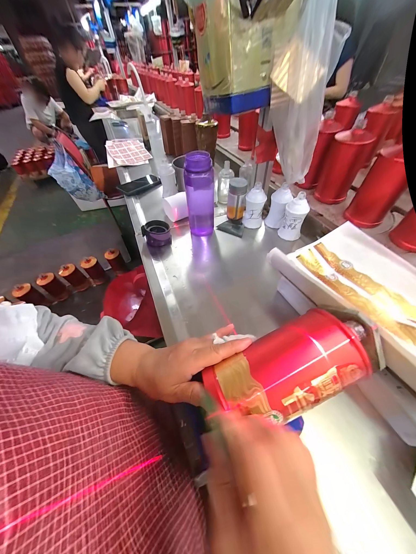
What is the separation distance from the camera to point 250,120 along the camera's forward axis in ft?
3.00

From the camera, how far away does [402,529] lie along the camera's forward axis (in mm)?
209

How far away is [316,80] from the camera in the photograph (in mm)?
339

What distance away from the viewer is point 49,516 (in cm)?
12.1

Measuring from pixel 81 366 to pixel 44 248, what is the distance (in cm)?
180.8

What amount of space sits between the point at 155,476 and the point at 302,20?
2.218ft

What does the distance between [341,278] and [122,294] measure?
0.84m

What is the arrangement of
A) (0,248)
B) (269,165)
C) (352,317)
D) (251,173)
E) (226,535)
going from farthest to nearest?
1. (0,248)
2. (251,173)
3. (269,165)
4. (352,317)
5. (226,535)

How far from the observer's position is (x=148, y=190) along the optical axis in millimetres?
725

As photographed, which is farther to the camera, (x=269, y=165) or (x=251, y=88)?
(x=269, y=165)

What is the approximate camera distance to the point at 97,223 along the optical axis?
1725 millimetres

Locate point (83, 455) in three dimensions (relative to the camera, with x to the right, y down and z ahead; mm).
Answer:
(-105, 151, 160)

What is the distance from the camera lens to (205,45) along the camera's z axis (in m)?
0.36

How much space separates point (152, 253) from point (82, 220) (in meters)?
1.78

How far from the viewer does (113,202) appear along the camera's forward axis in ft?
6.16

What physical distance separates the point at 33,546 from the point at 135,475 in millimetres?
98

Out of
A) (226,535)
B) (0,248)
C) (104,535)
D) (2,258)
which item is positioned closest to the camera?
(226,535)

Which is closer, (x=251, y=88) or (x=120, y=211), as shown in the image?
(x=251, y=88)

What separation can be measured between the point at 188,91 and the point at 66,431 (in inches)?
76.08

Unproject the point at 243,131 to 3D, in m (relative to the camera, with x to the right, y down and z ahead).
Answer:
(0.186, -0.763, 0.995)

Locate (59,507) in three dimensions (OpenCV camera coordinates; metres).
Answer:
(-0.101, 0.157, 0.129)

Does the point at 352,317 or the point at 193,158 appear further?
the point at 193,158

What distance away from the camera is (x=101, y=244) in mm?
1427
